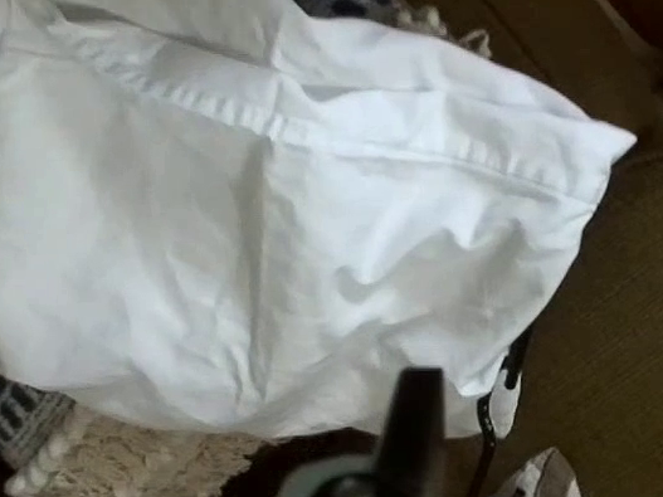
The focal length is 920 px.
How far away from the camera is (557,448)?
0.560 meters

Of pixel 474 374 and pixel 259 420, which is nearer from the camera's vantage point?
pixel 474 374

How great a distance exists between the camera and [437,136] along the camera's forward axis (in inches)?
16.67

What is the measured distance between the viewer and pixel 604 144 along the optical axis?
0.401 m

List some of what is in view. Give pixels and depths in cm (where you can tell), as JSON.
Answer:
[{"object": "thin black hanger", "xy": [483, 464]}, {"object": "white cloth", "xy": [206, 185], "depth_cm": 46.2}]

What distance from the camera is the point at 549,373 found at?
55.7 cm

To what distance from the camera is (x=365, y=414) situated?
489 mm

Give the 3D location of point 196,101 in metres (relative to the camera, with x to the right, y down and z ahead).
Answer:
(-0.056, -0.063, 0.425)

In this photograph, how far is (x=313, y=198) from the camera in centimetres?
41.8

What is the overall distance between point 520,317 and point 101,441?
0.946 feet

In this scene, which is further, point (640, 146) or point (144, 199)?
point (640, 146)

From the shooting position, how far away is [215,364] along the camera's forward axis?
19.38 inches

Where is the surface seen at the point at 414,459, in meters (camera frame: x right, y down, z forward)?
(0.011, 0.029, 0.125)

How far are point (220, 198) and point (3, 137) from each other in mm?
109

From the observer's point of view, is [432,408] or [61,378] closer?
[432,408]

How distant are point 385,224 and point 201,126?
9.1 cm

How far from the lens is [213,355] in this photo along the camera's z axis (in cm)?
49.1

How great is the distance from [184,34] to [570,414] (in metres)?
0.307
